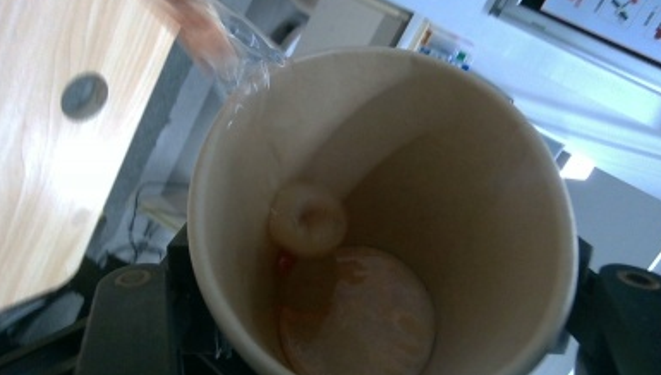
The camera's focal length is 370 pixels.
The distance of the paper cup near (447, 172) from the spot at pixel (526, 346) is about 0.06 m.
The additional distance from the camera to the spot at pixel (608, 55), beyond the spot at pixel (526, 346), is 1.15 m.
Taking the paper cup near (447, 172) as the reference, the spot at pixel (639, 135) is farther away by 1.25 m.
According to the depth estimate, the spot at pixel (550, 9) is 1.22 m from the camera.
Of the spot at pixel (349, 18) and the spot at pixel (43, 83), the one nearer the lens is the spot at pixel (43, 83).
